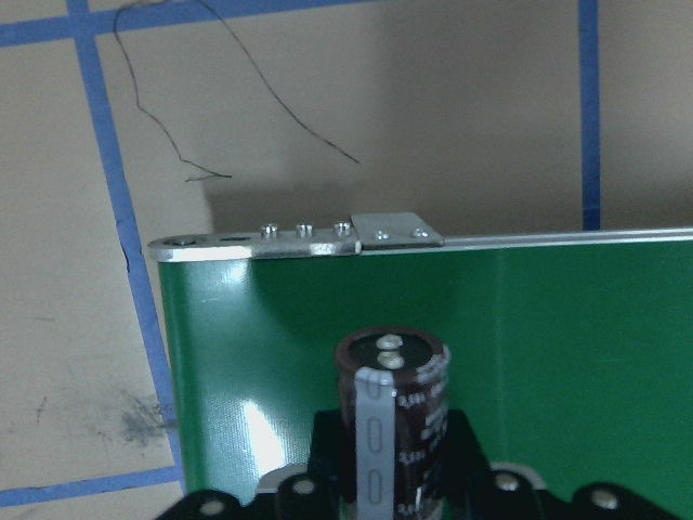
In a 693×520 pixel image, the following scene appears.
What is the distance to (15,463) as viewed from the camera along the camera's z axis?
0.284 meters

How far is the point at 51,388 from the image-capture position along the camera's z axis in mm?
275

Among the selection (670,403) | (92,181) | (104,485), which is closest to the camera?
(670,403)

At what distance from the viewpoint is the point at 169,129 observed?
0.247 meters

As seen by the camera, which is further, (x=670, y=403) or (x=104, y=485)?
(x=104, y=485)

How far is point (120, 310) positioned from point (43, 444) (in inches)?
3.72

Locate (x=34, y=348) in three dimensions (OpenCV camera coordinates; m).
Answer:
(-0.171, 0.048, 0.269)

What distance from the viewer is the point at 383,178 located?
0.849ft

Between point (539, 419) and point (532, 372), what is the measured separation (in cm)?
2.3

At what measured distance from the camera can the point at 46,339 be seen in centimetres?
26.9

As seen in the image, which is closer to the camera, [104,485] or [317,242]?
[317,242]

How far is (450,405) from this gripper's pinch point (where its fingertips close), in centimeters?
6.1

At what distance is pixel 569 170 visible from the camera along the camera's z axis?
0.263m

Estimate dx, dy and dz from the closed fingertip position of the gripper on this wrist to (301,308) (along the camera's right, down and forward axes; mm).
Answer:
(-32, -39, 39)

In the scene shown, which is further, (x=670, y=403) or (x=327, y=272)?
(x=670, y=403)

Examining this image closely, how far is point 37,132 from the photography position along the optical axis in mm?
244

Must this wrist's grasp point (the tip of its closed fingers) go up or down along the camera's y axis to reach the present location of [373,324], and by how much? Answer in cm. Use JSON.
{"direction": "up", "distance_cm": 3.2}

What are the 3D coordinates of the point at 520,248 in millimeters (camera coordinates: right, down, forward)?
(68, -4, 201)

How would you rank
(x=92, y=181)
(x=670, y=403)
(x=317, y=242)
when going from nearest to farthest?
(x=317, y=242) → (x=670, y=403) → (x=92, y=181)

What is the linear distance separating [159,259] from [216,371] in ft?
0.164

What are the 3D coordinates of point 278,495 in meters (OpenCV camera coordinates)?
(-0.016, 0.052, 0.110)

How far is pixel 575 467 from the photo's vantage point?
0.223m

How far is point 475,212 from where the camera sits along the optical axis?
265mm

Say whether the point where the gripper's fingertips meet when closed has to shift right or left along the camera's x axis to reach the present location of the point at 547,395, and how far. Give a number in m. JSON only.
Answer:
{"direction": "right", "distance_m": 0.072}

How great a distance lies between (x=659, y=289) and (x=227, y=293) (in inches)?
7.01

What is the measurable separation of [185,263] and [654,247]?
0.618 feet

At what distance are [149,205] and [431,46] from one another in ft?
0.531
